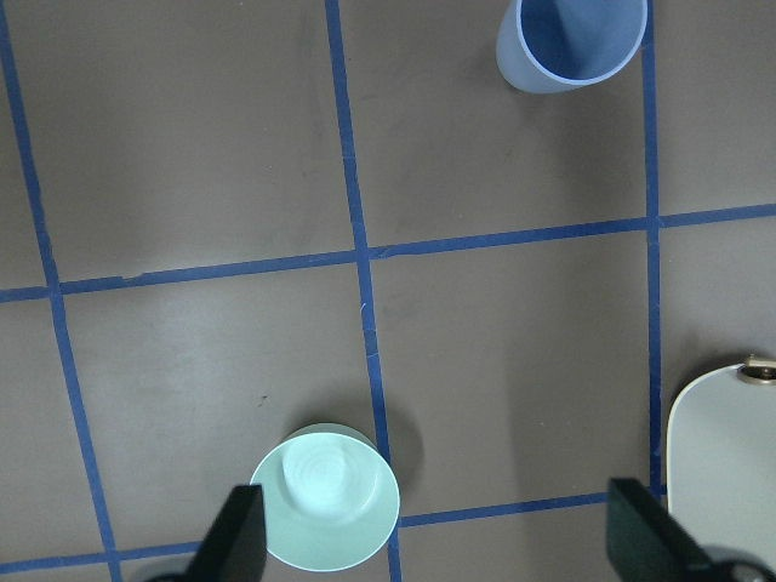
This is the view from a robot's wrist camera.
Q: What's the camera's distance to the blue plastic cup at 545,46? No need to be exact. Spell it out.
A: Forty-two centimetres.
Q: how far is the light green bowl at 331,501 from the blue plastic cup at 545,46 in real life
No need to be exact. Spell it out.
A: Forty centimetres.
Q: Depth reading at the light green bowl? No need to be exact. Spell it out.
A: Forty-eight centimetres.
